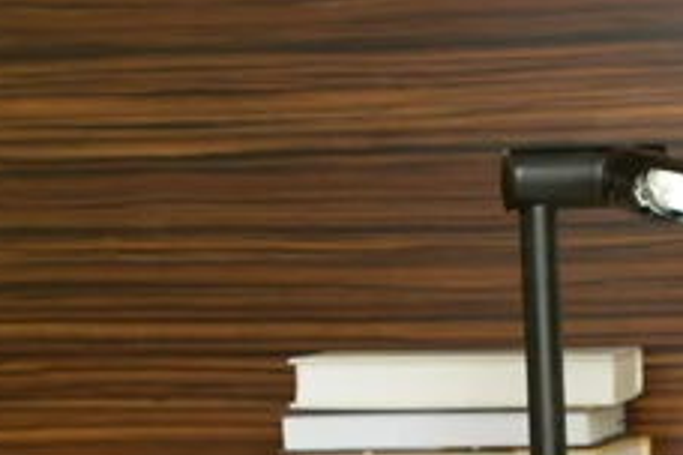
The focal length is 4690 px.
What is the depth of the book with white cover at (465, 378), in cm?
320.2
